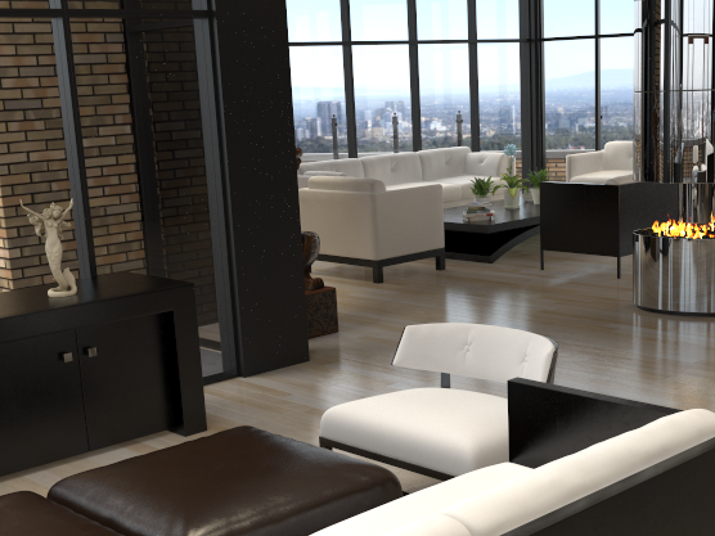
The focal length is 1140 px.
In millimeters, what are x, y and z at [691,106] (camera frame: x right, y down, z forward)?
(2148, -1039, 7316)

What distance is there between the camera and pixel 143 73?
6.09 meters

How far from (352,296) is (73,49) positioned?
3.63 meters

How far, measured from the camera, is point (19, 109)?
223 inches

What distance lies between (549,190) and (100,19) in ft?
15.2

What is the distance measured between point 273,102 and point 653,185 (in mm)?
3985

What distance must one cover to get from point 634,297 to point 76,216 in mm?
3945

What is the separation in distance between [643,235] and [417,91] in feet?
18.5

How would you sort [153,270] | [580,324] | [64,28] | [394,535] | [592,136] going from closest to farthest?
[394,535] → [64,28] → [153,270] → [580,324] → [592,136]

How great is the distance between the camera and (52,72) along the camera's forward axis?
227 inches

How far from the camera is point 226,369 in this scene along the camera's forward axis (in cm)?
660

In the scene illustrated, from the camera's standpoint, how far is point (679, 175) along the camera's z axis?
7428 mm

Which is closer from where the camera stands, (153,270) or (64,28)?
(64,28)

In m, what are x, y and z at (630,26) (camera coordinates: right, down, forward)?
(3.27, -2.88, 13.67)

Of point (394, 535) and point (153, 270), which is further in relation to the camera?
point (153, 270)

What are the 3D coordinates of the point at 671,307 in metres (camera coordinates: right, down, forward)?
(2.13, 0.27, 7.59)

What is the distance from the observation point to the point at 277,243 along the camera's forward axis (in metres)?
6.65

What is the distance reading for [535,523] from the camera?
7.47 ft

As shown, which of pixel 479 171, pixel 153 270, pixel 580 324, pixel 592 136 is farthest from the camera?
pixel 592 136

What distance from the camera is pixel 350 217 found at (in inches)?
376

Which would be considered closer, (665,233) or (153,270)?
(153,270)

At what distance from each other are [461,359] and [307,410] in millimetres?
1511

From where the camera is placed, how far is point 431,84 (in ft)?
43.0
